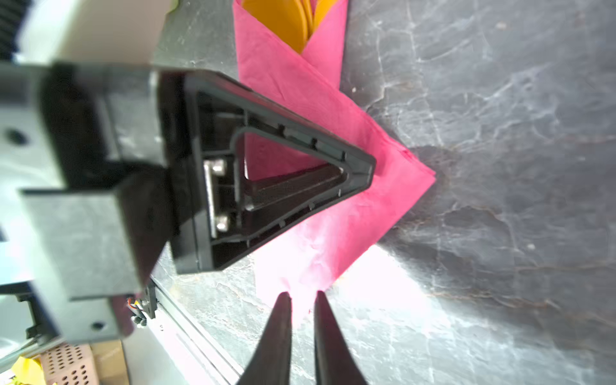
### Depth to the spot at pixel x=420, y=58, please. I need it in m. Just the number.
0.093

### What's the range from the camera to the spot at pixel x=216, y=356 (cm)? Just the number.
26.1

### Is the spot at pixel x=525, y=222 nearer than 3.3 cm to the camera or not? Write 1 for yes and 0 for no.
0

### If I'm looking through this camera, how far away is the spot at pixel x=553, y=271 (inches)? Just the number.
3.1

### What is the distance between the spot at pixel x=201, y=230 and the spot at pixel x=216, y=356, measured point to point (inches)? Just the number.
10.6

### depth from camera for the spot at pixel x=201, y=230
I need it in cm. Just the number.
7.3

